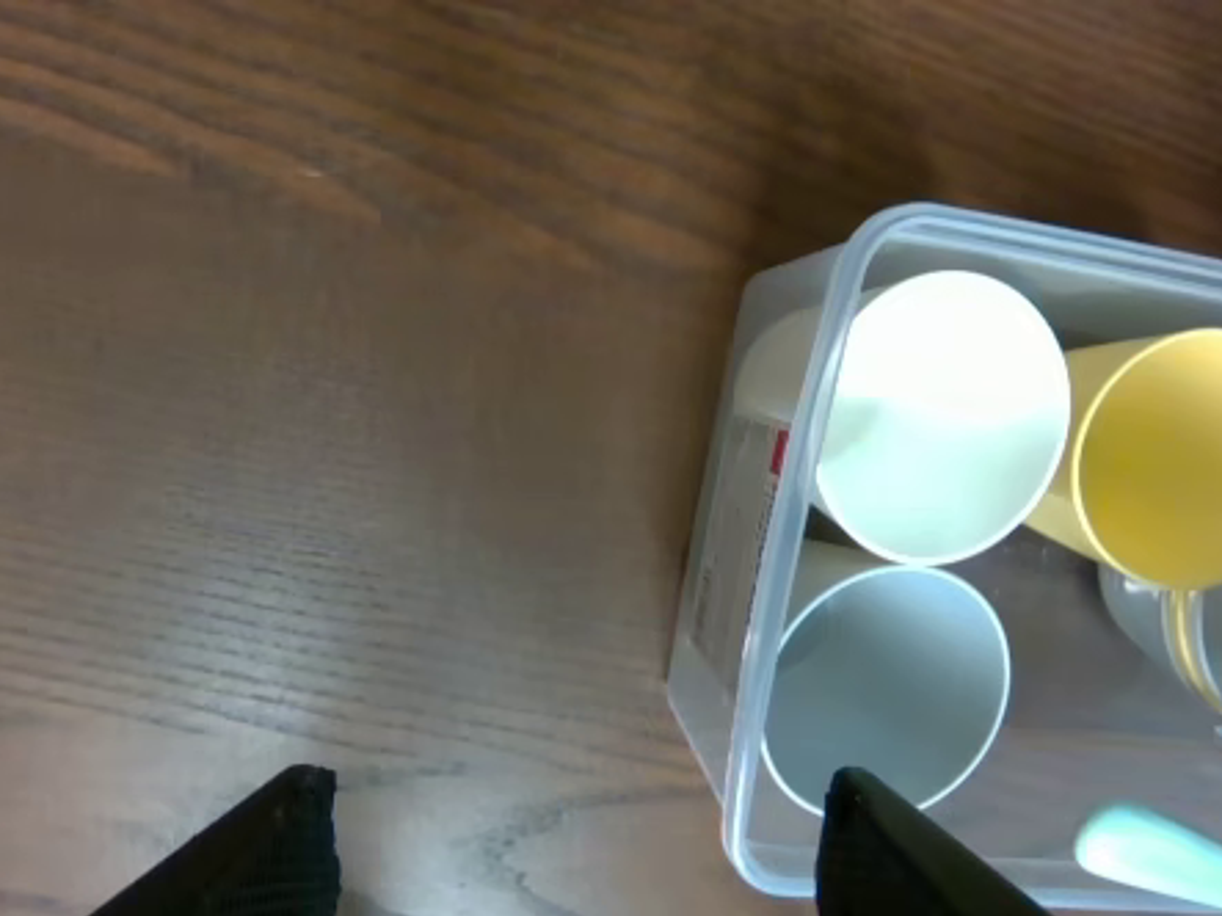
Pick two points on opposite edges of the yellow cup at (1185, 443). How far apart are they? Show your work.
True span ≈ 7.4 cm
Edges: (1151, 584), (1214, 329)
Span in the image = sqrt((1214 - 1151)^2 + (584 - 329)^2) = 263 px
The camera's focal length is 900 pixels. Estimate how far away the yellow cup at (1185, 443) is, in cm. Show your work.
Distance from the camera = focal length * true span / span in the image = 900 * 7.4 / 263 = 25.3 cm
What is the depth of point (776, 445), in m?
0.238
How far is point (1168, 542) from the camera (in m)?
0.269
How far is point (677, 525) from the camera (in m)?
0.324
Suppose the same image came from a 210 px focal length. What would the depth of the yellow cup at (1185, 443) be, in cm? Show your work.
Distance from the camera = focal length * true span / span in the image = 210 * 7.4 / 263 = 5.9 cm
